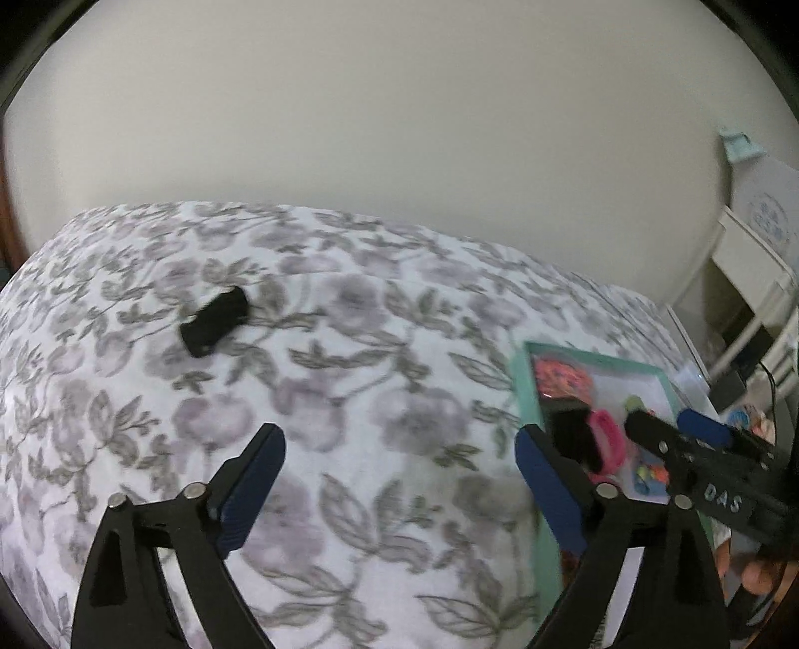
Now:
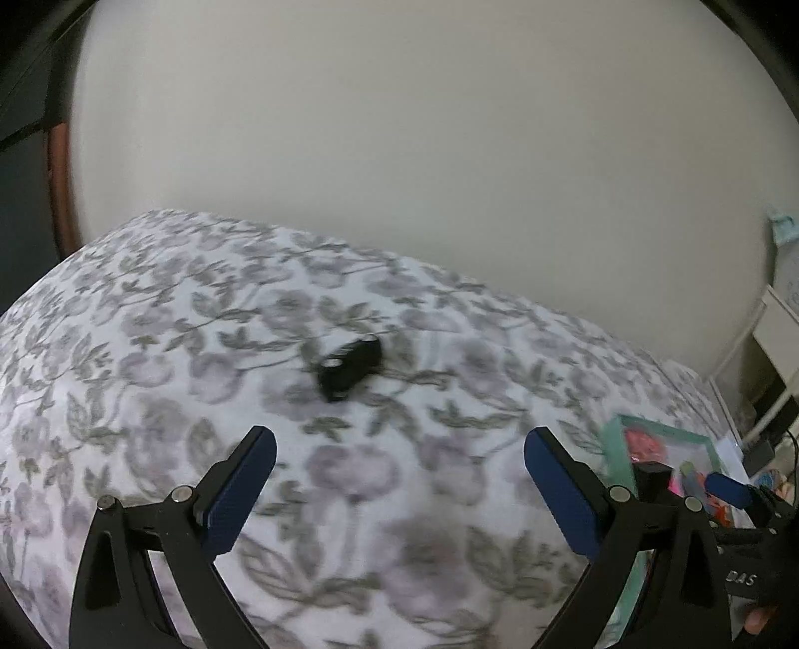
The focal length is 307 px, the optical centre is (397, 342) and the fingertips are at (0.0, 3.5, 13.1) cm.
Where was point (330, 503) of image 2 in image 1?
[190, 453]
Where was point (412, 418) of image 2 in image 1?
[270, 362]
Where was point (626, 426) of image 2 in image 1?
[538, 354]
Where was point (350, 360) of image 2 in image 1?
[210, 313]
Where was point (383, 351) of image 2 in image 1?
[249, 300]
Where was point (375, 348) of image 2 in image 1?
[239, 298]
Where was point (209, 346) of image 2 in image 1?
[111, 326]
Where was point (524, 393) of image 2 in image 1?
[406, 325]
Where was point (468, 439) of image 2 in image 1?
[328, 379]
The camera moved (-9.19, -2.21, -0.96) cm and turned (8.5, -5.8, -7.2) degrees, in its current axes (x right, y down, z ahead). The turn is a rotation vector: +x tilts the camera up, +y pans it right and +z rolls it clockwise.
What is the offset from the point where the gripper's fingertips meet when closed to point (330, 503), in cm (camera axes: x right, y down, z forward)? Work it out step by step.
Same point in image 1: (190, 453)
Lens distortion: too large to triangulate
Depth: about 17.8 cm
Right of the camera: about -4.4 cm
Down from the camera: about 10.5 cm
Offset = (right, down, depth) - fingertips = (-4.4, 10.5, 17.8) - (0.0, 3.5, 13.1) = (-4.4, 7.0, 4.7) cm
Is that point where the fingertips would close? no
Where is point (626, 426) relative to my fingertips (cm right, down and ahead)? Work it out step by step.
Same point in image 1: (538, 354)
Lens distortion: too large to triangulate
Depth: about 24.0 cm
Right of the camera: about 23.3 cm
Down from the camera: about 8.5 cm
Offset = (right, down, depth) - fingertips = (23.3, 8.5, 24.0) - (0.0, 3.5, 13.1) = (23.3, 5.0, 10.9) cm
Is that point where the fingertips would close? no
